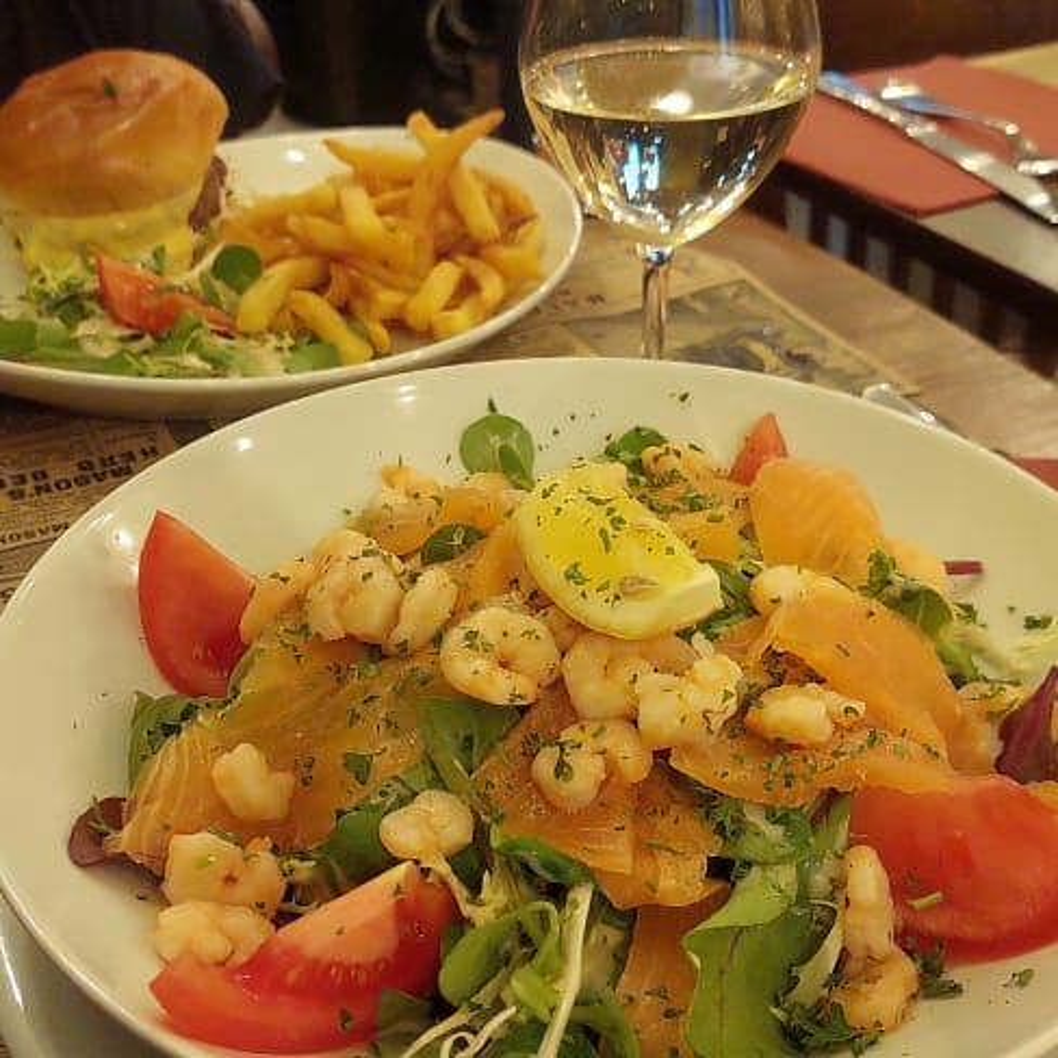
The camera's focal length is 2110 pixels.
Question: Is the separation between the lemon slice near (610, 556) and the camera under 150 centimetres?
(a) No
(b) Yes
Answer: (b)

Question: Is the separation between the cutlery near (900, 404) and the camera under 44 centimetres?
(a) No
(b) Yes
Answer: (a)

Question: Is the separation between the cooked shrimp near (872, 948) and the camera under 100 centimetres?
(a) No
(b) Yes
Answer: (b)

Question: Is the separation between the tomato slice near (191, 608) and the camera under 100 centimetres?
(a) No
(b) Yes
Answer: (b)

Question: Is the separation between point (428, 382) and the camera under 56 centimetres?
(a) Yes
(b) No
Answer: (b)

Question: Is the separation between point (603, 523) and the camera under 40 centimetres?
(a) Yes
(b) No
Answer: (b)

